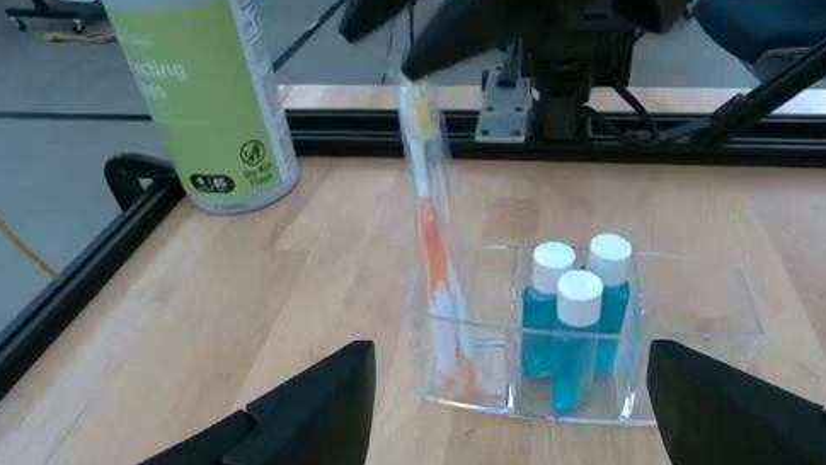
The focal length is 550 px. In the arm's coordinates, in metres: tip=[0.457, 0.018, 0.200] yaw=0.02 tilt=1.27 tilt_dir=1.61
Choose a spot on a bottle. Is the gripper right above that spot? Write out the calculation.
Bottle: pixel (578, 283)
Where the gripper would land: below the image
Offset right in the image ~ 0.044 m
Offset up in the image ~ 0.137 m
Image right, in the arm's axes = (cos(yaw), sin(yaw)) = (cos(0.02), sin(0.02)) = (1.000, 0.020)
Image up, in the arm's axes = (-sin(yaw), cos(yaw)) = (-0.020, 1.000)
Move = offset right * image right + offset up * image up = 0.044 * (1.000, 0.020) + 0.137 * (-0.020, 1.000) = (0.041, 0.138) m
Target = tip + move = (0.457, 0.018) + (0.041, 0.138) = (0.498, 0.156) m
Length of the move = sqrt(0.041**2 + 0.138**2) = 0.144 m
Lined up (within 0.02 m)? 0.144 >= 0.02, so no
